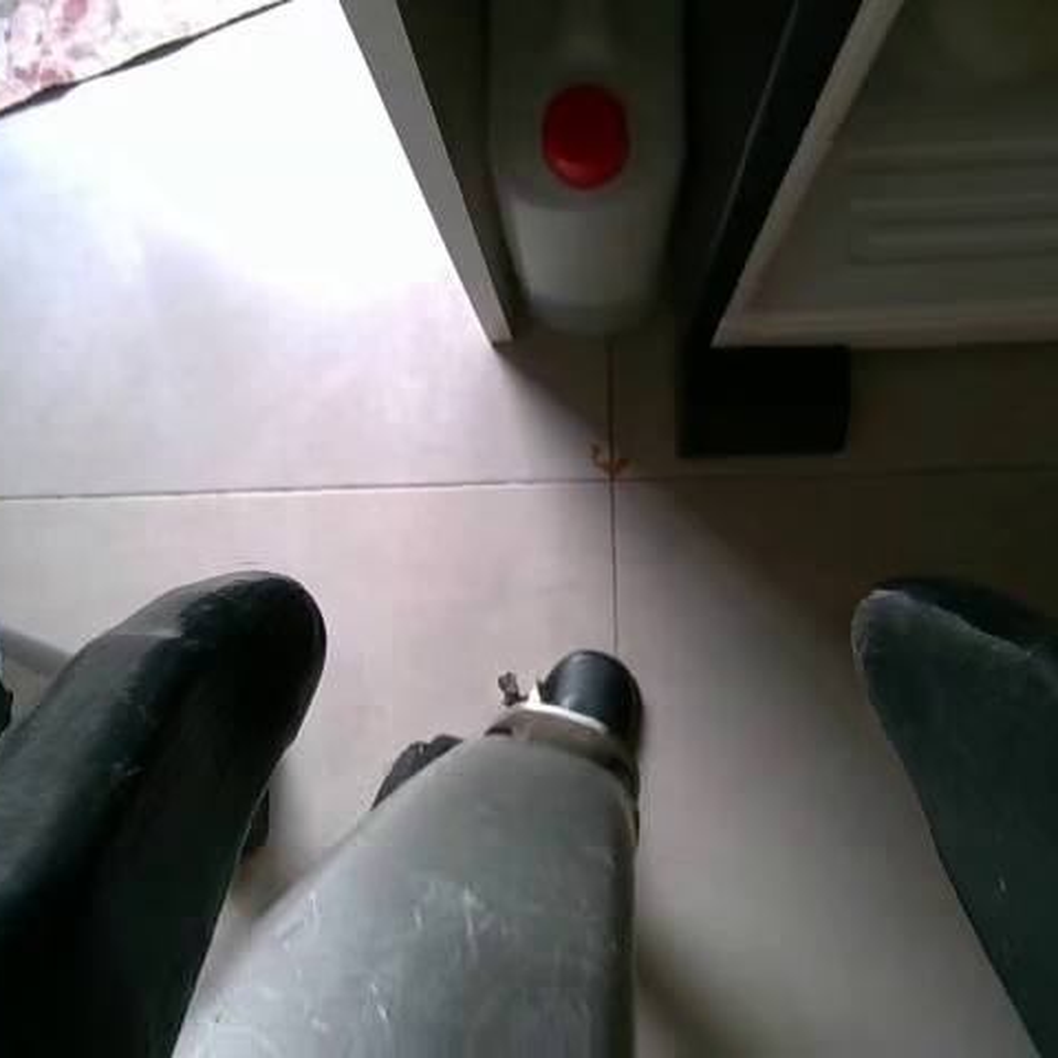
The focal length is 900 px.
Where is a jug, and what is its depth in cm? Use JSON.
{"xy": [587, 166], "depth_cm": 41.4}
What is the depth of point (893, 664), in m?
0.094
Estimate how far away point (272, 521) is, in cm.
66.4
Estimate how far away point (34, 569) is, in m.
0.687
